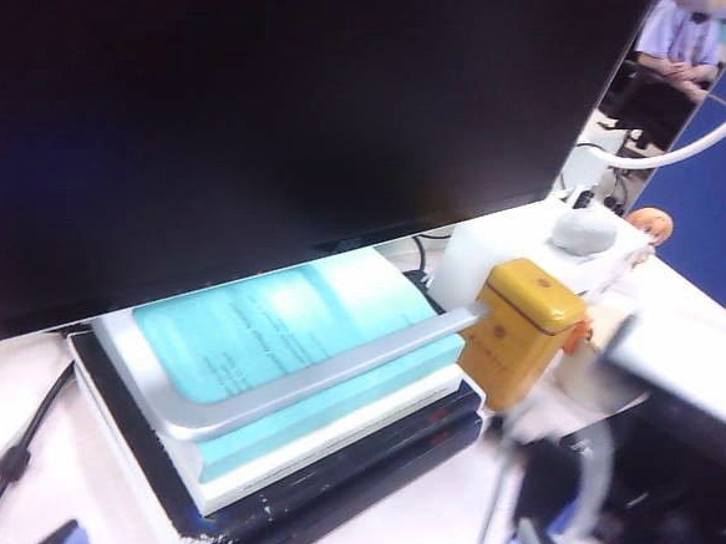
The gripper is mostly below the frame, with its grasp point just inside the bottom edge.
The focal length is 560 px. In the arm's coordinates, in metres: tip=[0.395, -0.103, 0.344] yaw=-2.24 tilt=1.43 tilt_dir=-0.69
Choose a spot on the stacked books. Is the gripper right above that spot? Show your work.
Stacked books: pixel (284, 369)
Where the gripper would land: below the picture
Error right in the picture ≈ -0.005 m
Error up in the picture ≈ 0.246 m
Picture right, in the arm's axes = (cos(yaw), sin(yaw)) = (cos(-2.24), sin(-2.24)) = (-0.620, -0.784)
Picture up, in the arm's axes = (-sin(yaw), cos(yaw)) = (0.784, -0.620)
Move = error right × picture right + error up × picture up = -0.005 × (-0.620, -0.784) + 0.246 × (0.784, -0.620) = (0.196, -0.149) m
Target = tip + move = (0.395, -0.103) + (0.196, -0.149) = (0.591, -0.252) m
Length of the move = √(0.196² + (-0.149)²) = 0.246 m
Lined up (within 0.02 m)? 0.246 ≥ 0.02, so no
